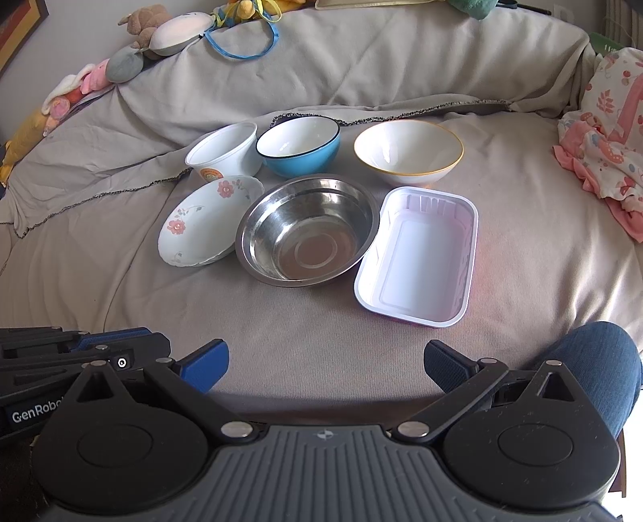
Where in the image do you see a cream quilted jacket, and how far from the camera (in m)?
There isn't a cream quilted jacket in this view.
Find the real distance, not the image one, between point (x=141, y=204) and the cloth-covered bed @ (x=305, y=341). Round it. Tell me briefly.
Close to 0.56 metres.
